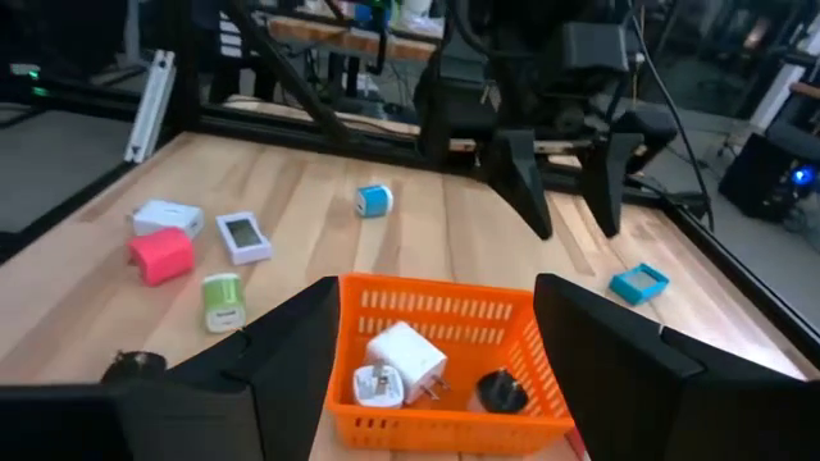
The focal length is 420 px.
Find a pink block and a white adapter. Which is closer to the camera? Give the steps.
Pink block: at (163, 249), depth ≈ 33.5 cm
White adapter: at (400, 350), depth ≈ 29.3 cm
Comparison: 29.3 < 33.5
Closer: white adapter
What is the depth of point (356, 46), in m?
1.459
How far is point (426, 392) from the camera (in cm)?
28.8
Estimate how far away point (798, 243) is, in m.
2.520
